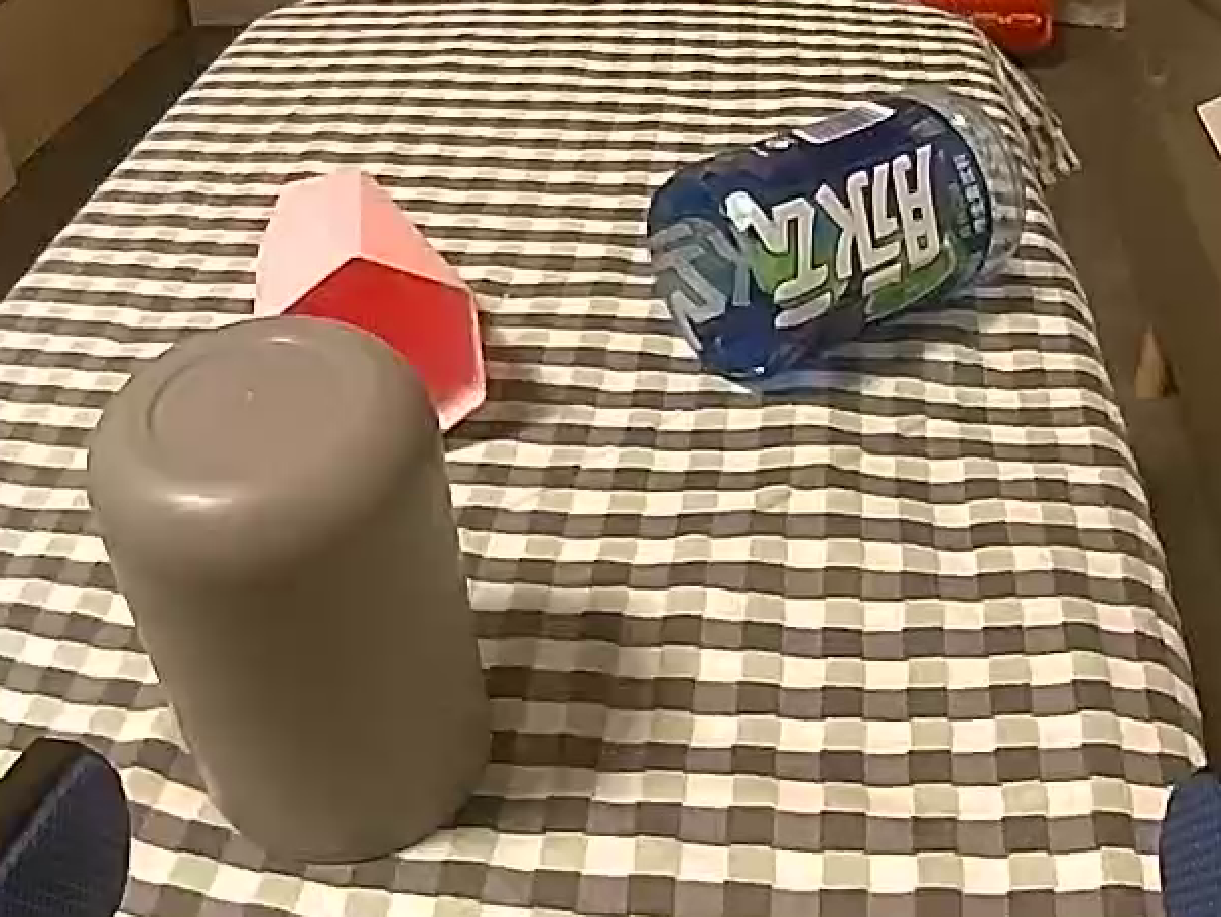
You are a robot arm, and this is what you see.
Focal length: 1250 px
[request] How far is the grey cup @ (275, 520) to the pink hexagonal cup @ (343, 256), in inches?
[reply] 5.4 inches
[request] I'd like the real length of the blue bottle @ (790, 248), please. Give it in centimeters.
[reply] 12.3 centimeters
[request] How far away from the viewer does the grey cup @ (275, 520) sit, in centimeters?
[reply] 20.4 centimeters
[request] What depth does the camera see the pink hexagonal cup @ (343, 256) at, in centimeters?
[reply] 32.5 centimeters
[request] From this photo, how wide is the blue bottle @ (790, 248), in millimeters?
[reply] 65 millimeters
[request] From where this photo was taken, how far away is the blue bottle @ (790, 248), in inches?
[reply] 13.8 inches
